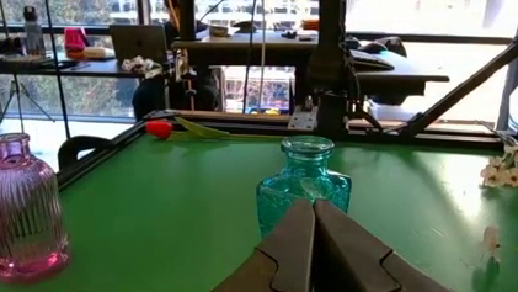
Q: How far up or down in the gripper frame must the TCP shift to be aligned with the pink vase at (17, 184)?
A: The gripper should go 3.6 inches down.
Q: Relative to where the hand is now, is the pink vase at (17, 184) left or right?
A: Left, as far as I can tell.
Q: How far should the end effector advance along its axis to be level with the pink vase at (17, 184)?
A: 8.4 inches along the approach axis.
